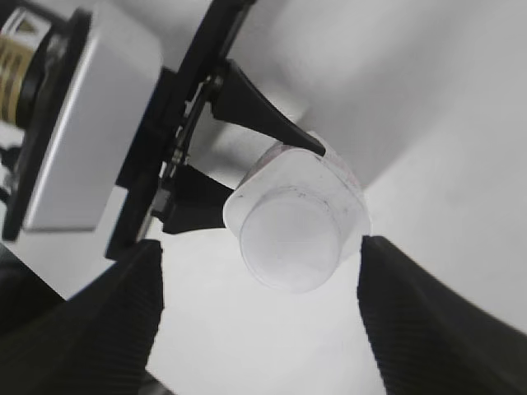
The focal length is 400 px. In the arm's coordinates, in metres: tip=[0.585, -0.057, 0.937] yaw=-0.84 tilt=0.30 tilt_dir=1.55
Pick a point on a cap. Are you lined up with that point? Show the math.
Cap: at (290, 239)
Spot straight below the gripper: (281, 225)
Gap right in the image ≈ 0.003 m
Gap up in the image ≈ -0.005 m
Image right, in the arm's axes = (cos(yaw), sin(yaw)) = (cos(-0.84), sin(-0.84)) = (0.667, -0.745)
Image up, in the arm's axes = (-sin(yaw), cos(yaw)) = (0.745, 0.667)
Move = gap right × image right + gap up × image up = 0.003 × (0.667, -0.745) + (-0.005) × (0.745, 0.667) = (-0.002, -0.006) m
New position = tip + move = (0.585, -0.057) + (-0.002, -0.006) = (0.583, -0.063) m
Length of the move = √((-0.002)² + (-0.006)²) = 0.006 m
Lined up (within 0.02 m)? 0.006 < 0.02, so yes
